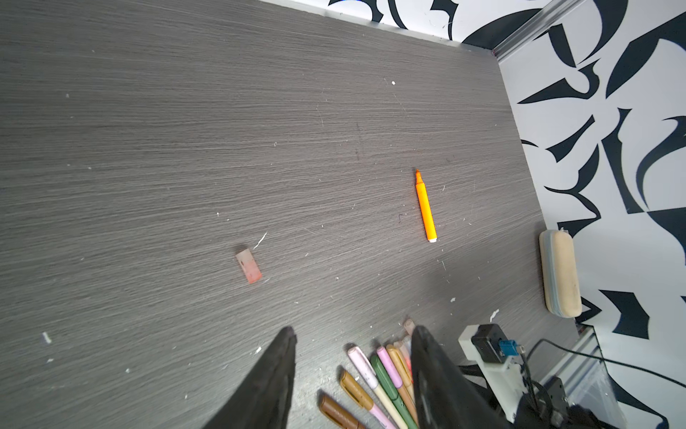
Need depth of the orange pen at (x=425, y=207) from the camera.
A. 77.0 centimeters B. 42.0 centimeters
B
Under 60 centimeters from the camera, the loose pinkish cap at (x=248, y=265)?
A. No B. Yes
B
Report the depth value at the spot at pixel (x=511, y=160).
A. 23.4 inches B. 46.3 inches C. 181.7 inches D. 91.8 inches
A
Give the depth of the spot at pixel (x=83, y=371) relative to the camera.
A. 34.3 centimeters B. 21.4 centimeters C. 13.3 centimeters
B
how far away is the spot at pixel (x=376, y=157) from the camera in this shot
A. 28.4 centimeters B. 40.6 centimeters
B
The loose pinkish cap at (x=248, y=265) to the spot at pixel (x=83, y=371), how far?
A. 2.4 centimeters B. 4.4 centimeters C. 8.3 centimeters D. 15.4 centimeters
D
